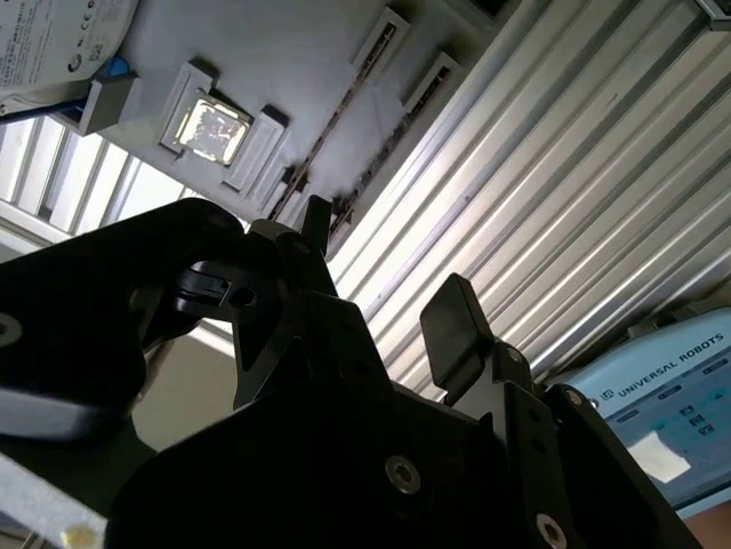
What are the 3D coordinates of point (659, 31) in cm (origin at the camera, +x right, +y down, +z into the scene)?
(16.6, -13.6, 25.1)

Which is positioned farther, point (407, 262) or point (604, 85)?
point (407, 262)

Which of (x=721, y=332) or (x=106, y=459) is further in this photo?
(x=721, y=332)

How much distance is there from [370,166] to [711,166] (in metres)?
0.221

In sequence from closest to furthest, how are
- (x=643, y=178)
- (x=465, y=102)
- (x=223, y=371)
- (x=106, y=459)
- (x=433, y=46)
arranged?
(x=106, y=459)
(x=433, y=46)
(x=465, y=102)
(x=643, y=178)
(x=223, y=371)

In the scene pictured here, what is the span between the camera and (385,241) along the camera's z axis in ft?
1.051

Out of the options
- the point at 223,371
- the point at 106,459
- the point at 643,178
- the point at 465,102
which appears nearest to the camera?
the point at 106,459

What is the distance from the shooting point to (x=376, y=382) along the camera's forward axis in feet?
0.263

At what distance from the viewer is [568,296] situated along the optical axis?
340mm

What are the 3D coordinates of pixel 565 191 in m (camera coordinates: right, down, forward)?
(0.134, -0.054, 0.299)

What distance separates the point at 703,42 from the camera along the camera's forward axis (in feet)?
0.832

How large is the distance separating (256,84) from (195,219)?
188 millimetres

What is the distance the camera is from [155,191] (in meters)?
0.304

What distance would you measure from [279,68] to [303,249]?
0.181m

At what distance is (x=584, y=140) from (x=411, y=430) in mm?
270

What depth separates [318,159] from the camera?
283mm

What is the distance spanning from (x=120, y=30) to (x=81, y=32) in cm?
3.2

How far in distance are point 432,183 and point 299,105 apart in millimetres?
97

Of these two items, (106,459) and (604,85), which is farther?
(604,85)

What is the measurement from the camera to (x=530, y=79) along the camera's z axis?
0.265 meters

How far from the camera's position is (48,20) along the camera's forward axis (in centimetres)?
18.6

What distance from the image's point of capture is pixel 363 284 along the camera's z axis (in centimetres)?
33.9

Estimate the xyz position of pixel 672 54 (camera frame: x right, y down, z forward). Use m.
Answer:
(0.177, -0.126, 0.257)
